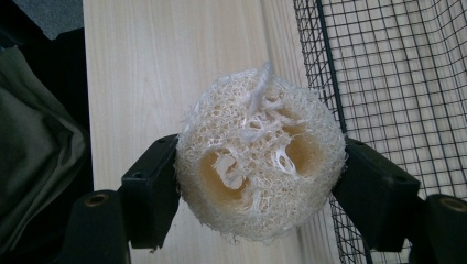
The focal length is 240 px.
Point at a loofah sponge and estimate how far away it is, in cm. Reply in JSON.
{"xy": [261, 145], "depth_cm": 7.2}
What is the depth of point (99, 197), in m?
0.064
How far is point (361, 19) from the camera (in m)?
0.259
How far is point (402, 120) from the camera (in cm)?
24.2
